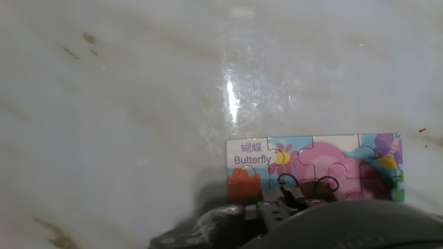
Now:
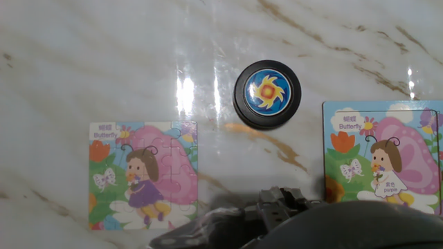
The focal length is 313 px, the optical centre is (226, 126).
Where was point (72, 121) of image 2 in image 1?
[198, 138]
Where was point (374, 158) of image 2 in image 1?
out of view
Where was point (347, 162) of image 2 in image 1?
out of view
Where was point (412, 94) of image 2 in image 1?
out of view
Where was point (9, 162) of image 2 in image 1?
[100, 207]
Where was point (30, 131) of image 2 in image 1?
[133, 157]
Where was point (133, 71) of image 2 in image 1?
[292, 55]
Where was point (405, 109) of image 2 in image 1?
out of view
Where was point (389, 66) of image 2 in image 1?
out of view
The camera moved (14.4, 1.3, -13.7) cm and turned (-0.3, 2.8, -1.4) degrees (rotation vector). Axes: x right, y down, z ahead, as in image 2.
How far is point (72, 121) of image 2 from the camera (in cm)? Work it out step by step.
Same point in image 1: (198, 138)
Lens distortion: small
Corrected for the turn = (198, 138) rotated by (0.3, -2.8, 1.4) degrees = (182, 136)
Shift in x = 182 - 72 = 110 px
Pixels from centre = 182 - 226 = -44 px
Depth = (focal length * move right - pixels from centre * move ahead) / shift = (313 * 14.4 - (-44) * (-13.7)) / 110 = (4507.2 - 602.8) / 110 = 3904.4 / 110 = 35.5 cm
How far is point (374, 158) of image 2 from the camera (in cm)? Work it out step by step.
Same point in image 1: out of view, so can't triangulate
Estimated depth: about 36.4 cm
